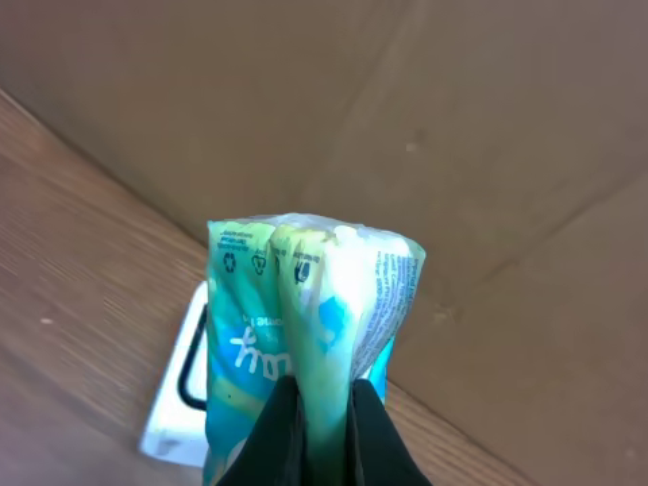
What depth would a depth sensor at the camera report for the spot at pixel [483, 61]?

It's 220 mm away.

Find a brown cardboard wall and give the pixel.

[517, 162]

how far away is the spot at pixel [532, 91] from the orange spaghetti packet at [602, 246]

I can't spot any orange spaghetti packet.

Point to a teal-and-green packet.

[315, 304]

